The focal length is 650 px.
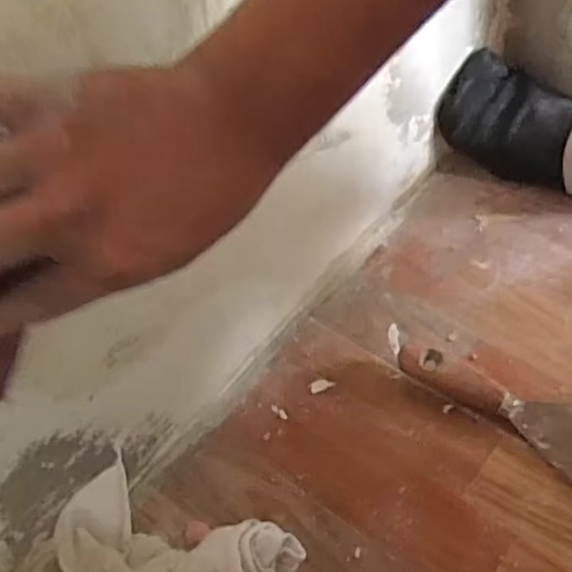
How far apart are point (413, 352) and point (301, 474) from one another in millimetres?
116

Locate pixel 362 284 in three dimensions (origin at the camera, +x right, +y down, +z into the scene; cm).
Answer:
(6.5, 0.0, 52.5)

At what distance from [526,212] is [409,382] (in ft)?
0.643

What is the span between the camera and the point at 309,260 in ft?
1.613

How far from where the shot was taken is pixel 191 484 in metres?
0.452

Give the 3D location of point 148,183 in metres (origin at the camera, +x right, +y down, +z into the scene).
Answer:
(-0.049, -0.037, 0.260)

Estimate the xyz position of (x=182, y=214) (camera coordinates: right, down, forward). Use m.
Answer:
(-0.038, -0.026, 0.269)

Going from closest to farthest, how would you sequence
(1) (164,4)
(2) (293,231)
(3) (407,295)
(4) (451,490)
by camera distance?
(1) (164,4), (4) (451,490), (2) (293,231), (3) (407,295)

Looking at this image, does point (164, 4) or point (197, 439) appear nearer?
point (164, 4)

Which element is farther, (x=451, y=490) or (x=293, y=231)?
(x=293, y=231)

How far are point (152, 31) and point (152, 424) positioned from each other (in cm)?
24.3

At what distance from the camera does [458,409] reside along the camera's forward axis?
443mm

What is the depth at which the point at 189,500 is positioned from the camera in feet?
1.457

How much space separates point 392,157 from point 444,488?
263 mm

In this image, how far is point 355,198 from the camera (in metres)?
0.505

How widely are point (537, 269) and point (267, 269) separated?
22.0cm

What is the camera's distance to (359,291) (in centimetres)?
52.2

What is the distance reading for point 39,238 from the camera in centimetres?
25.5

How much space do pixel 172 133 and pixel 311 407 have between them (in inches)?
10.24

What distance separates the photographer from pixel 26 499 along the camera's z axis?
387 millimetres

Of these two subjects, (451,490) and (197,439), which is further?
(197,439)

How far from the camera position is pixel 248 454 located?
45.9 centimetres

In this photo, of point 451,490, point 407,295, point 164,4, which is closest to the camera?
point 164,4
